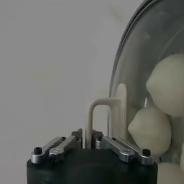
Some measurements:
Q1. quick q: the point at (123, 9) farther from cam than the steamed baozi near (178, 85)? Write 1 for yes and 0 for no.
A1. 1

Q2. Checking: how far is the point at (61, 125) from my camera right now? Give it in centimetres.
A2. 49.9 centimetres or so.

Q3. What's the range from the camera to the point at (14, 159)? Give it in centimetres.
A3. Somewhere near 46.8 centimetres.

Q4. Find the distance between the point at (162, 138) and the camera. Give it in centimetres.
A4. Around 22.8 centimetres.

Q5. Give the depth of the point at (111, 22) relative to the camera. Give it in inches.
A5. It's roughly 21.2 inches from the lens.

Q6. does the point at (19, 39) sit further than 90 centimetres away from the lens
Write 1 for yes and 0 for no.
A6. 0

